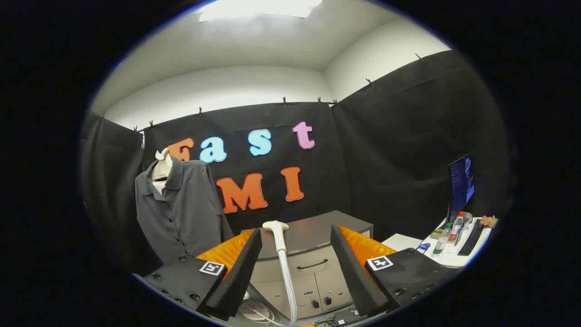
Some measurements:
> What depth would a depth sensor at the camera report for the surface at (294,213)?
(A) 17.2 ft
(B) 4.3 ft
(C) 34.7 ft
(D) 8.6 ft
B
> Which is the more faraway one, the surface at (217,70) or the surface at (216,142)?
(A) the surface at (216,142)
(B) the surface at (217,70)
B
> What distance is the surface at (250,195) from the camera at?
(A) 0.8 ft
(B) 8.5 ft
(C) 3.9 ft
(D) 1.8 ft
C
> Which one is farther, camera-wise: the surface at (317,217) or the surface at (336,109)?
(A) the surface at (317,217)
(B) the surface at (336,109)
B
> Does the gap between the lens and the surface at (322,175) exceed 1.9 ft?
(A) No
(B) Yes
B
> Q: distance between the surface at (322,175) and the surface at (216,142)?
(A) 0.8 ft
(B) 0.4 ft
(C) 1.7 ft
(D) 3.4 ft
D
